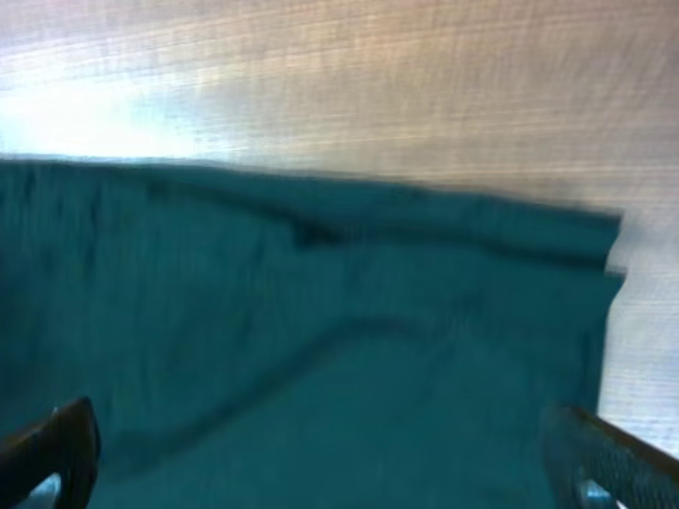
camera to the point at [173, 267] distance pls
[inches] Estimated at 10.3 in.
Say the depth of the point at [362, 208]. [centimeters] Approximately 24.4 cm.
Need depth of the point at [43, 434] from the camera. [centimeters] 7.4 cm or so.
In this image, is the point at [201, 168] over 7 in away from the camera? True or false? True
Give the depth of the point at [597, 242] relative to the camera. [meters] Its depth is about 0.226 m.
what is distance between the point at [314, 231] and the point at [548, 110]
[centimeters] roughly 13.3 cm
